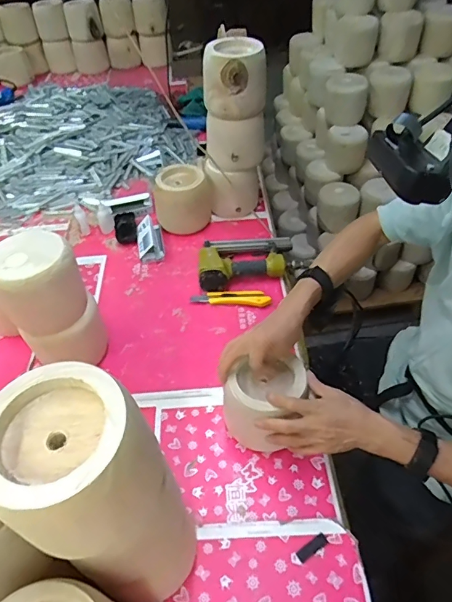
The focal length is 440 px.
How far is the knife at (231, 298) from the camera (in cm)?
95.9
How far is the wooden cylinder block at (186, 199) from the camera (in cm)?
111.5
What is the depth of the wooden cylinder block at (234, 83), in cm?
97.0
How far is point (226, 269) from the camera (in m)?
0.979
